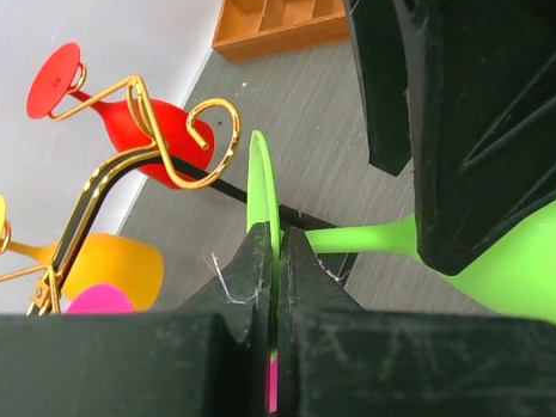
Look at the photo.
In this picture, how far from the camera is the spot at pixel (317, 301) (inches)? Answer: 3.4 inches
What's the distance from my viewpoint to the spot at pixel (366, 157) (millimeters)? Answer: 539 millimeters
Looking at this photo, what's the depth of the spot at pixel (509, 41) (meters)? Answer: 0.094 meters
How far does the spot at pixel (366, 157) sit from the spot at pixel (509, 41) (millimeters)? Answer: 449 millimeters
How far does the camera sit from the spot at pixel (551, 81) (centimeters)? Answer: 10.1 centimeters
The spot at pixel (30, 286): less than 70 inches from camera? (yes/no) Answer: Yes
